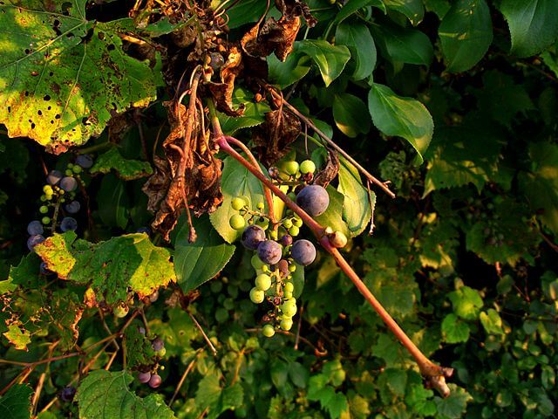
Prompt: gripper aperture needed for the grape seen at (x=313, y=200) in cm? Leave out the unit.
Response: 1.4

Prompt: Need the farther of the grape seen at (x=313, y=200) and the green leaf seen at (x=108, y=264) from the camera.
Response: green leaf

